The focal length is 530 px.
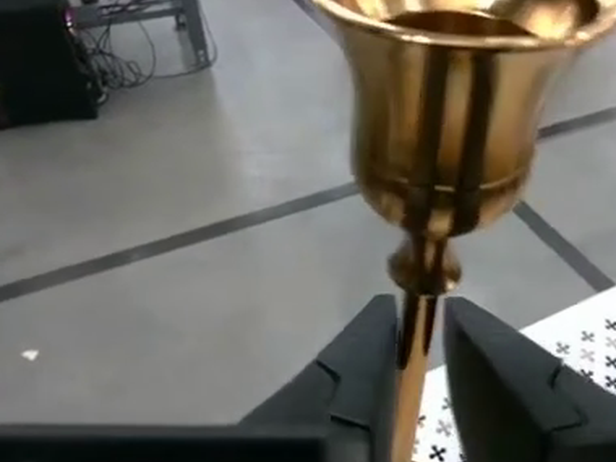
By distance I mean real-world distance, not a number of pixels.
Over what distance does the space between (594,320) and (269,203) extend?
1902mm

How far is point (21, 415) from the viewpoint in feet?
4.894

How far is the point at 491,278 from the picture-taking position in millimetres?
1643

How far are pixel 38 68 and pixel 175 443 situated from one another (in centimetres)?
288.4

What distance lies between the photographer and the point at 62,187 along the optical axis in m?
2.310

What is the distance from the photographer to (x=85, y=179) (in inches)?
92.15

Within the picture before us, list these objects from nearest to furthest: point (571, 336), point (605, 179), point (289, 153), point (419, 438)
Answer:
point (419, 438) → point (571, 336) → point (605, 179) → point (289, 153)

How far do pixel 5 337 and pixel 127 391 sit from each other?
475mm

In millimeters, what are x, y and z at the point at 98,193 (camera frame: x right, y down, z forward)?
(-848, -152, 2263)

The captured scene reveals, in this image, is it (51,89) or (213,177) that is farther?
(51,89)

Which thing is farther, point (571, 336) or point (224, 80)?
point (224, 80)

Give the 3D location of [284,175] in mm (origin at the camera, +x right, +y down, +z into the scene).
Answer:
(-93, -233, 2259)

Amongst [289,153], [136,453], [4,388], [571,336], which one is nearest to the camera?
[136,453]

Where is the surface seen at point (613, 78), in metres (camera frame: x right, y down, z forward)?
(1.590, -0.798, 2.562)

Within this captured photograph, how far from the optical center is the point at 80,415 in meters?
1.472

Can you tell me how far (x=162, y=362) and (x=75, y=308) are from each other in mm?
399

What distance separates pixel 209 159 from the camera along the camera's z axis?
2.397 metres

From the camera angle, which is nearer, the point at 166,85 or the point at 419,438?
the point at 419,438

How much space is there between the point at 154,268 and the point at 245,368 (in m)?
0.566

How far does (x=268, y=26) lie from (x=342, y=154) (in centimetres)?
159.0

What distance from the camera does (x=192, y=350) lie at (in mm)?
1606

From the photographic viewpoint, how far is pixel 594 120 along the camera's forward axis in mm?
2320

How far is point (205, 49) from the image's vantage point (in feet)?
10.002
